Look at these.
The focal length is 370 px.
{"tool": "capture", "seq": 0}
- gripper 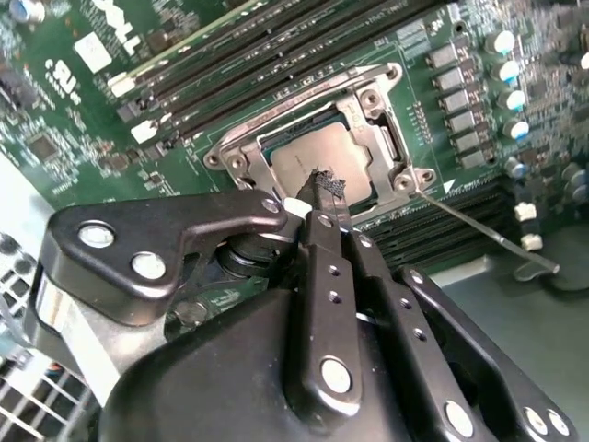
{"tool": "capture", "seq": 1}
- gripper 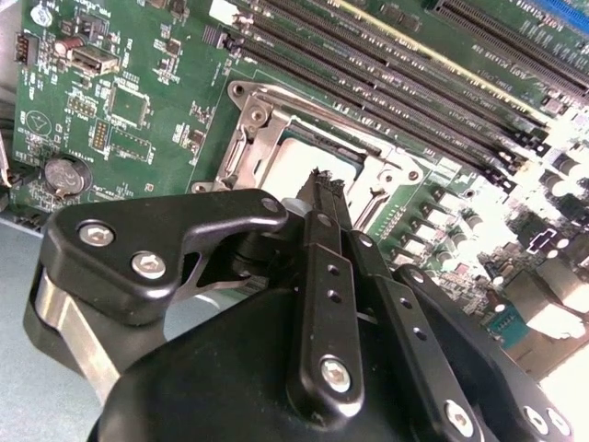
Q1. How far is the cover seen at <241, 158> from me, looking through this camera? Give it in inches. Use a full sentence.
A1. Measured from the camera, the cover seen at <241, 158> is 6.9 inches away.

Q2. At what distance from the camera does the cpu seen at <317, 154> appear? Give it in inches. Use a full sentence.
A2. The distance between the lens and the cpu seen at <317, 154> is 6.7 inches.

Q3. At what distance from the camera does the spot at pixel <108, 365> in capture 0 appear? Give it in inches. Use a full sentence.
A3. The scene depth at the spot at pixel <108, 365> in capture 0 is 2.4 inches.

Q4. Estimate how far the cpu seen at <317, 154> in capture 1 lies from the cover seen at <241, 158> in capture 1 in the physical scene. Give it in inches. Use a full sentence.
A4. The distance from the cover seen at <241, 158> in capture 1 to the cpu seen at <317, 154> in capture 1 is 1.4 inches.

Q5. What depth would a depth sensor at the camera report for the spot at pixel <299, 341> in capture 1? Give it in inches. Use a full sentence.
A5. The spot at pixel <299, 341> in capture 1 appears at a camera distance of 2.8 inches.

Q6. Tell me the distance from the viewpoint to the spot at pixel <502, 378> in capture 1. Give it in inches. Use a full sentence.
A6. The photo places the spot at pixel <502, 378> in capture 1 at a depth of 3.4 inches.

